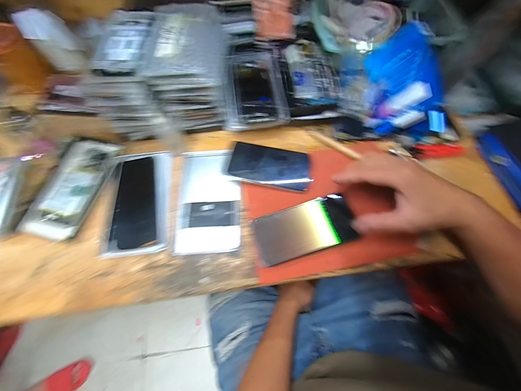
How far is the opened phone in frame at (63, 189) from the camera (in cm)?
40.4
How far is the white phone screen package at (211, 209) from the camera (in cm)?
37.5
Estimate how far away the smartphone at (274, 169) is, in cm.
38.8
